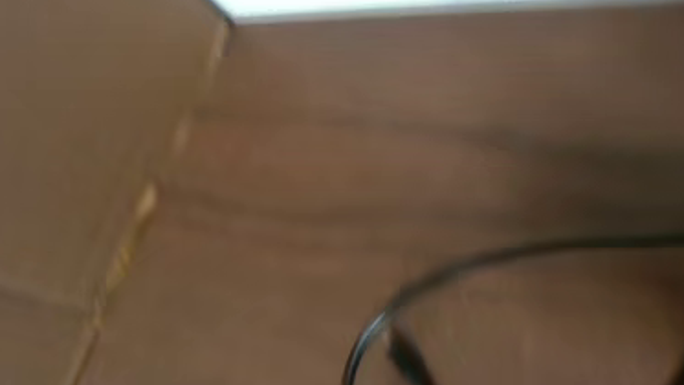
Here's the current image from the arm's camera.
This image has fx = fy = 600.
Find the depth of point (127, 187). I need it in cm. Reply in plain English.

Point (127, 187) sits 39.8 cm from the camera.

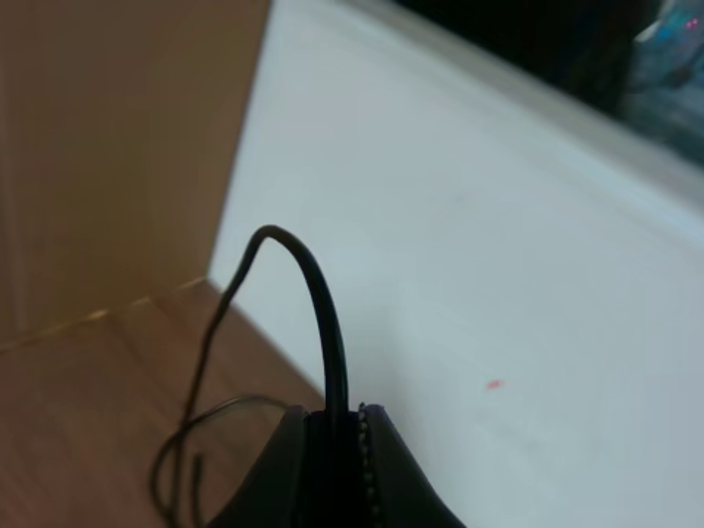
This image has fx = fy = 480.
Find the depth of point (679, 462). I need it in cm. Reply in plain English.

Point (679, 462) sits 33.4 cm from the camera.

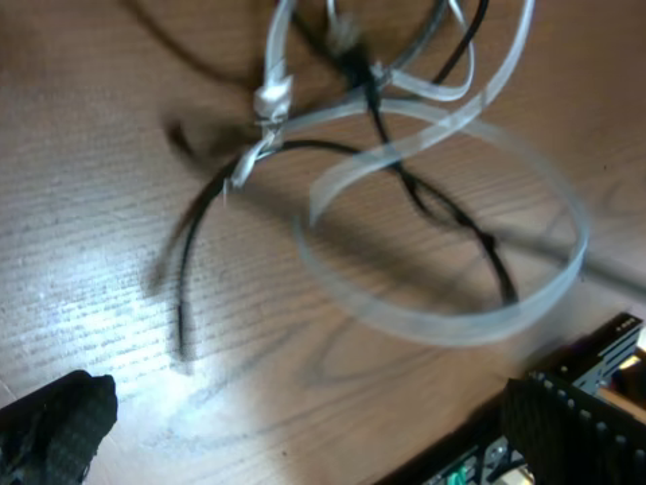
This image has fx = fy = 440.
Find the depth of point (623, 356). I need it in cm. Reply in plain English.

Point (623, 356) sits 54.5 cm from the camera.

